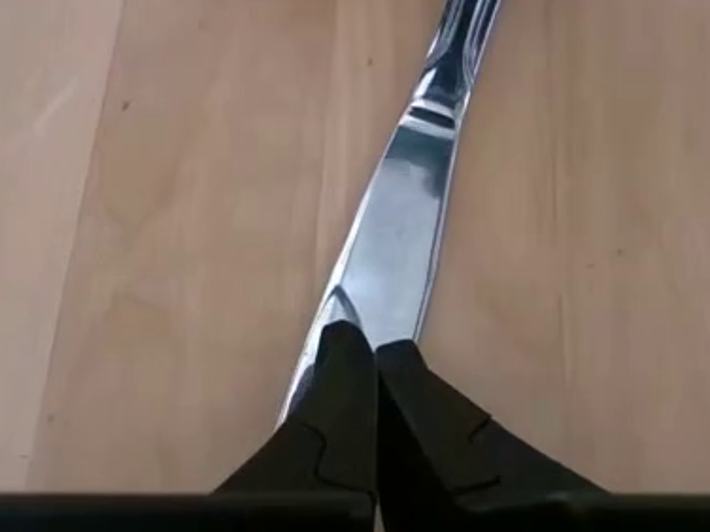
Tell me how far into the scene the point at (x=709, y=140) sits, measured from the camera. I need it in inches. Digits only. 4.4
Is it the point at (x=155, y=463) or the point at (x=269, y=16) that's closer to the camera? point at (x=155, y=463)
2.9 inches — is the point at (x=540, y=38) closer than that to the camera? Nope.
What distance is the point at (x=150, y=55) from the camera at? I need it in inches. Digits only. 4.5
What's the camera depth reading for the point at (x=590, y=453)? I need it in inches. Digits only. 3.9
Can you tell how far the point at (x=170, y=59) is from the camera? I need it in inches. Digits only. 4.5
